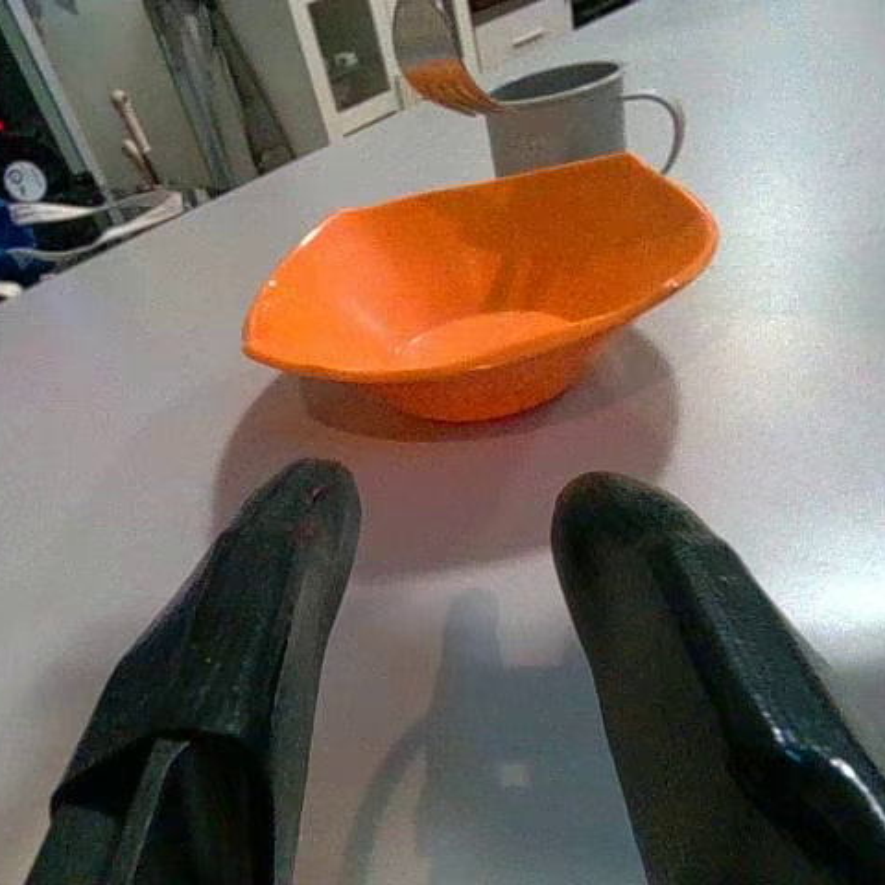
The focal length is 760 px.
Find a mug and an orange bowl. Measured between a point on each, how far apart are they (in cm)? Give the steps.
Mug: at (572, 111), depth ≈ 40.1 cm
Orange bowl: at (482, 279), depth ≈ 37.2 cm
Offset in the image plane ≈ 11.0 cm
Depth offset = 40.1 - 37.2 = 2.9 cm
Distance = √(offset in the image plane² + depth offset²) = √(11.0² + 2.9²) = 11.4 cm
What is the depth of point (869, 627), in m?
0.179
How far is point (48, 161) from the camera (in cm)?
95.2
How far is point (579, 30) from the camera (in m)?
1.040
